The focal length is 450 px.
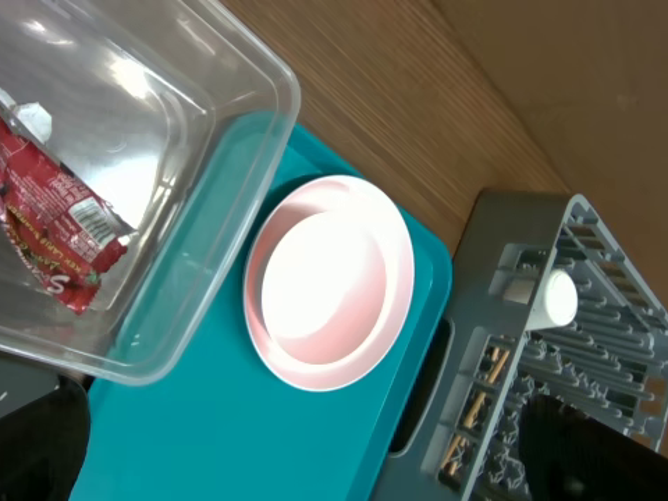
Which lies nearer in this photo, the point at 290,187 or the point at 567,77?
the point at 290,187

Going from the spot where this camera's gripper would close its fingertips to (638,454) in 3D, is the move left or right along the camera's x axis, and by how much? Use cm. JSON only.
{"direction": "right", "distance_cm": 5.2}

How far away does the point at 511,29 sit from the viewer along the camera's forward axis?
0.459 m

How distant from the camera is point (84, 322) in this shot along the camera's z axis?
281mm

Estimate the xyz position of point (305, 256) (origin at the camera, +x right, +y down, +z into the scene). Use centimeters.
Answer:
(-2.5, 0.5, 38.7)

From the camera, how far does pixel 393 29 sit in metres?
0.434

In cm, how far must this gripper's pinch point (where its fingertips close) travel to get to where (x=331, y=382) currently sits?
31.4

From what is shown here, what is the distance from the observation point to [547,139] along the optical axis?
1.954 ft

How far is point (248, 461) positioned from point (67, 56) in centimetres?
32.9

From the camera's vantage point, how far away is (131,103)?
0.289 m

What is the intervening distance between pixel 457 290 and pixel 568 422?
1.408 feet

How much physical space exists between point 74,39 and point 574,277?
0.641 metres

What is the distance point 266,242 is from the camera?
354 mm

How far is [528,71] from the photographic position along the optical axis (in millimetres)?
503

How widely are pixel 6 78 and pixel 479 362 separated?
0.446 meters

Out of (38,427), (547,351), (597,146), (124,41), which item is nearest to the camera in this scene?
(38,427)

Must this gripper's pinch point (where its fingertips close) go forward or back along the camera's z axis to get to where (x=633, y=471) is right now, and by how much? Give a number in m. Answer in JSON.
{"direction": "back", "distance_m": 0.028}

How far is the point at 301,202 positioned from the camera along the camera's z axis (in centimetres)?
37.0

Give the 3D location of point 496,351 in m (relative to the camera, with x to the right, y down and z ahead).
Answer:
(0.159, 0.099, 0.453)

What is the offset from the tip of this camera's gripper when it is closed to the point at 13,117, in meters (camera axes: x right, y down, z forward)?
(-0.150, -0.099, 0.115)

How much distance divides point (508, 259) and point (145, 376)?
382 millimetres

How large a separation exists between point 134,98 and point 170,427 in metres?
0.236

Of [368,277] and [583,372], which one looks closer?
[368,277]

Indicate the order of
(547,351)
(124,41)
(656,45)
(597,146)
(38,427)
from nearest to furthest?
(38,427) < (124,41) < (656,45) < (597,146) < (547,351)

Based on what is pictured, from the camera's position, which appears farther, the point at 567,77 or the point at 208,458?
the point at 567,77

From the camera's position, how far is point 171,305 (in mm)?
259

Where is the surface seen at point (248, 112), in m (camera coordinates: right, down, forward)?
(-0.056, -0.090, 0.291)
